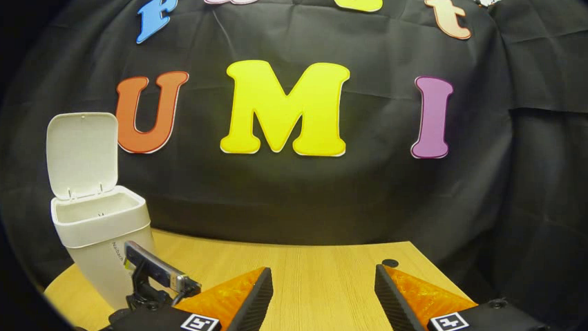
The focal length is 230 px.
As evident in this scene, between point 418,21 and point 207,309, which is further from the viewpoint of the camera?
point 418,21

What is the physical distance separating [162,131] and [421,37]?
1.000 metres

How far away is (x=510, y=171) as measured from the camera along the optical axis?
0.606 meters

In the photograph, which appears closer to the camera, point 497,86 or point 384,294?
point 384,294

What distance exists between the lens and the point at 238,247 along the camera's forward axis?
68.0cm

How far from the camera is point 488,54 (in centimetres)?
54.7

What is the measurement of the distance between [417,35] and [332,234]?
89.7 cm

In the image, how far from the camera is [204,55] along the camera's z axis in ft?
2.028

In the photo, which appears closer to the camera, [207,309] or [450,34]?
[207,309]

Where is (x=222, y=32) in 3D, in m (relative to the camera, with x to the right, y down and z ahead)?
(-0.268, -0.520, 0.610)

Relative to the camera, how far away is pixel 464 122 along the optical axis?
623 millimetres

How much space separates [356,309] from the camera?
1.279 feet

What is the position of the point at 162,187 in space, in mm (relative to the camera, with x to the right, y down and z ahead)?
(-452, 78, 655)

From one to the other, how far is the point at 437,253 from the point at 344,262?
18.34 inches

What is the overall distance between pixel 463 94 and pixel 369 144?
46.3 centimetres

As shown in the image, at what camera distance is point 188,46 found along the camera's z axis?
2.030 feet

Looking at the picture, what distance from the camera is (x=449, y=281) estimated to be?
44.0cm

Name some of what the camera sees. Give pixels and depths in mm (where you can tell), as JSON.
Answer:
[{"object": "table", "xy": [324, 330], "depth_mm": 327}, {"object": "bin", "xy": [103, 242]}]
